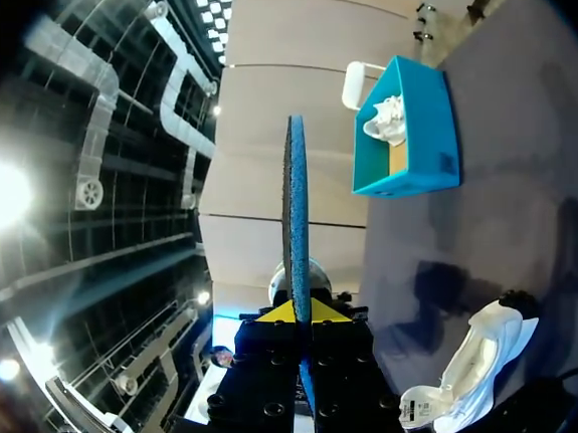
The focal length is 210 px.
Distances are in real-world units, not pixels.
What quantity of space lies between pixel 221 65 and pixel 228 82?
3.946m

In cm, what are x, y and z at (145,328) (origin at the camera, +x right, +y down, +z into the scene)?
(-324.3, 240.7, 339.8)

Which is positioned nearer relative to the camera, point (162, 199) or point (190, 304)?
point (162, 199)

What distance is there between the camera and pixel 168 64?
309.3 centimetres

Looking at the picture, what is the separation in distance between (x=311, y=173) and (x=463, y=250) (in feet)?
5.105

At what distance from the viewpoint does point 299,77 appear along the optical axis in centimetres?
160.5

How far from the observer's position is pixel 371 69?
4.871ft

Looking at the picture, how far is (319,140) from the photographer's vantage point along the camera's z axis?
1.800 metres

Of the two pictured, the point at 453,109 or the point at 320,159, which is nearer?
the point at 453,109

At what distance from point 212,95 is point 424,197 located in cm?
598.6

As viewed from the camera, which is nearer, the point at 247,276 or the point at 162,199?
the point at 247,276

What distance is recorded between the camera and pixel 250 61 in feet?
5.065

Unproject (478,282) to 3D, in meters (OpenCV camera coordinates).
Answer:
(0.335, 0.117, 0.248)

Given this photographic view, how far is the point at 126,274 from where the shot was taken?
3248 millimetres

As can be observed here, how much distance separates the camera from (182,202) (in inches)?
199.06

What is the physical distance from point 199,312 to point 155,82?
5945 millimetres

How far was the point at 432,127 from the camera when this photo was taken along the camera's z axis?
0.328m
